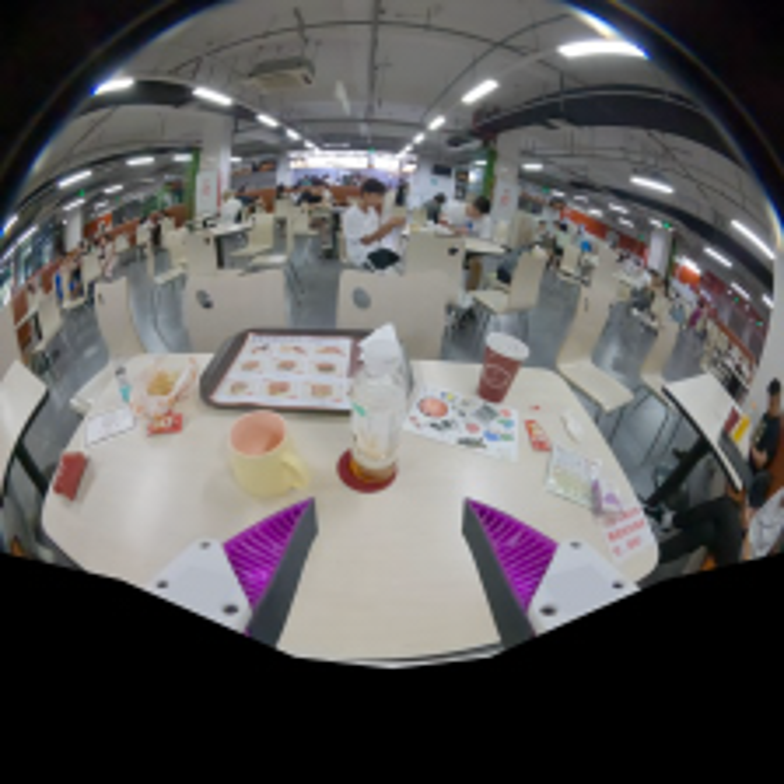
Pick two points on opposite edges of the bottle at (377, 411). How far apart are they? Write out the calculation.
Physical size: about 5.7 cm
Edges: (355, 411), (404, 411)
Size in the image = 404 - 355 = 49 px
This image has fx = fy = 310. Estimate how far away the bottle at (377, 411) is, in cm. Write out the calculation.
Distance from the camera = focal length * physical size / size in the image = 310 * 5.7 / 49 = 36.1 cm
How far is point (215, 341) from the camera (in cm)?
85.9
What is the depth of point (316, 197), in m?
3.943
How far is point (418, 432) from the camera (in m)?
0.530
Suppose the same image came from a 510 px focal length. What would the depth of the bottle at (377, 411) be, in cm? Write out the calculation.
Distance from the camera = focal length * physical size / size in the image = 510 * 5.7 / 49 = 59.3 cm
